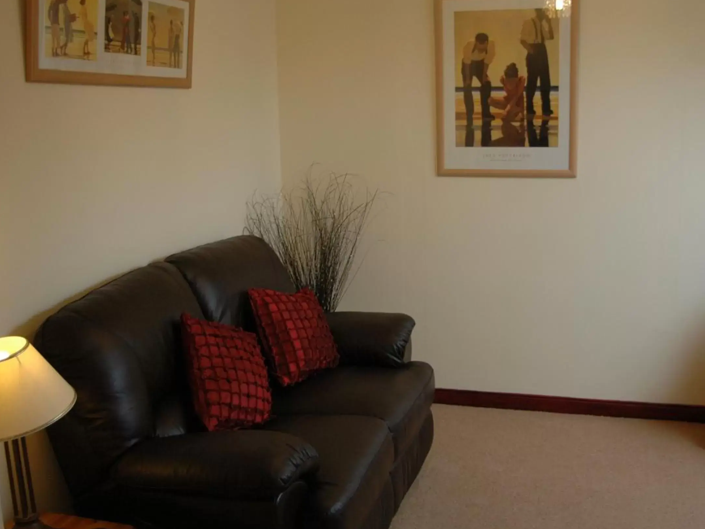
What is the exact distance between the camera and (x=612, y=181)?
13.3 ft

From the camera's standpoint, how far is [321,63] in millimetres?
4427

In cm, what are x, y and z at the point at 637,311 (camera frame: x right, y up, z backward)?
(147, -24, -414)

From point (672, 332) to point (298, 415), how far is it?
211 cm

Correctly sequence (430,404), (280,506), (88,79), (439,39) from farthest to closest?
(439,39) → (430,404) → (88,79) → (280,506)

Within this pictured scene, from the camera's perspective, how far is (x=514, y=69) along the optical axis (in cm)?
412

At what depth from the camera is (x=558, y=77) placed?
4047 mm

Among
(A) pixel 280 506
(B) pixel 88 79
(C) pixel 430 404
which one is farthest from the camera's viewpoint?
(C) pixel 430 404

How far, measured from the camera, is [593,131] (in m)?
4.05

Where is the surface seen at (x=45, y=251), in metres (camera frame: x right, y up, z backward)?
(-1.04, 0.04, -2.80)

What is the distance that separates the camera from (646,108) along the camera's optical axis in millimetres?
3952

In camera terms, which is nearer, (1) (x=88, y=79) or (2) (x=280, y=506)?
(2) (x=280, y=506)

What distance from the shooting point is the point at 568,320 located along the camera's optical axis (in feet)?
13.9

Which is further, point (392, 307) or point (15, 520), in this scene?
point (392, 307)

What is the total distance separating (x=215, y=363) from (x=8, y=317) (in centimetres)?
69

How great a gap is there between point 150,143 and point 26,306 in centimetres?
96

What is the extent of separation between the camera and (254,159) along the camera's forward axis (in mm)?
4287

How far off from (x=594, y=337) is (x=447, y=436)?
0.94m

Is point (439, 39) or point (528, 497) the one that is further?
point (439, 39)

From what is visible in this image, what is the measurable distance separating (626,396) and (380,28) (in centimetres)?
234

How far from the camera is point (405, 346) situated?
358cm

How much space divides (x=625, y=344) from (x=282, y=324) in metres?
1.91

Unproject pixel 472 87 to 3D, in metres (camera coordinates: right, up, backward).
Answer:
(0.63, 0.92, -4.20)
